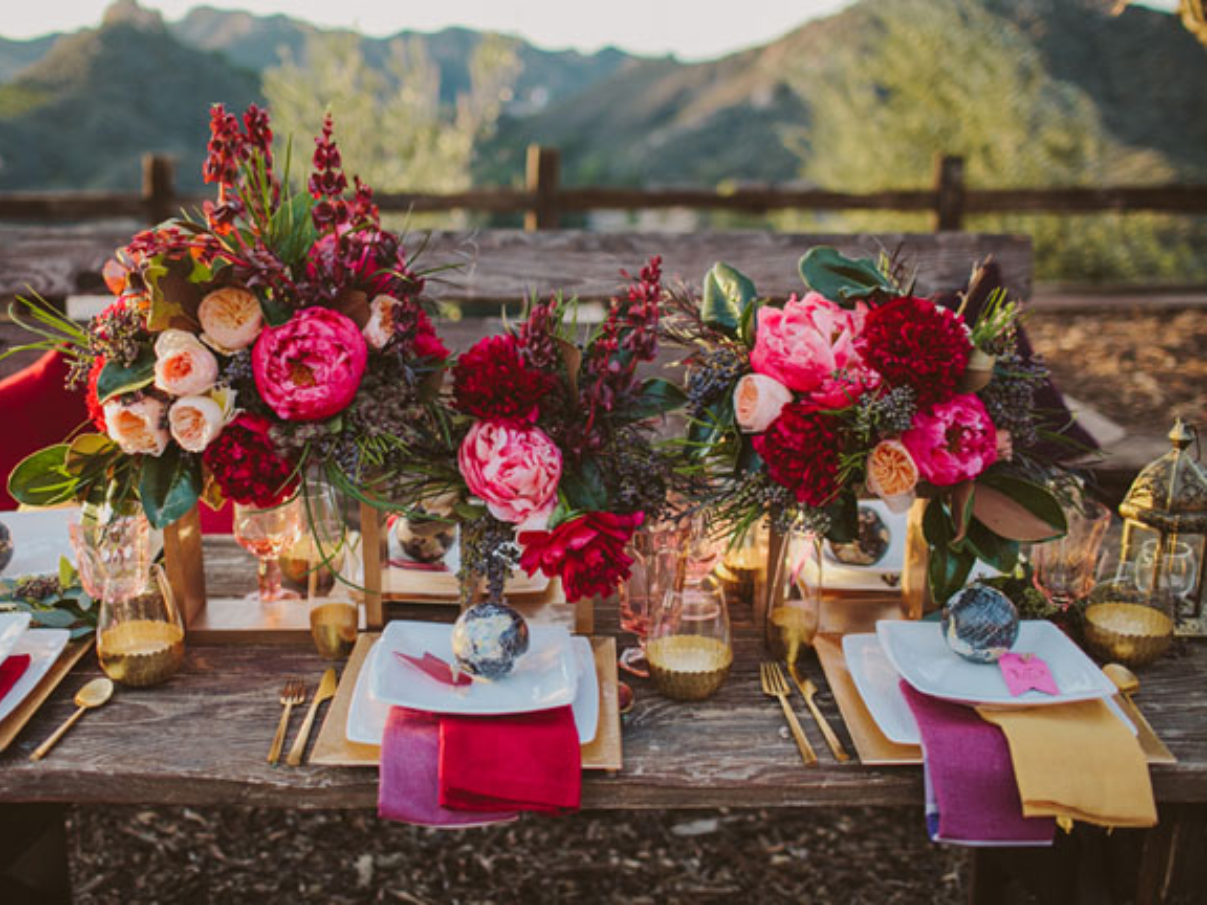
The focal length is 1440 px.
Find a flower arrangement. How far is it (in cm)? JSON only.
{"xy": [246, 346], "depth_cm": 153.7}
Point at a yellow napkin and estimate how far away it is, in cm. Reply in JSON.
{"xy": [1078, 763], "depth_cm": 143.5}
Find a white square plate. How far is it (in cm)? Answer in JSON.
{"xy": [889, 692], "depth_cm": 157.4}
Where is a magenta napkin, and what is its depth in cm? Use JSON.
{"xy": [971, 778], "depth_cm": 144.4}
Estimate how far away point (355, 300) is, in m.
1.536
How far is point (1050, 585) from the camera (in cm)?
179.4
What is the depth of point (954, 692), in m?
1.523
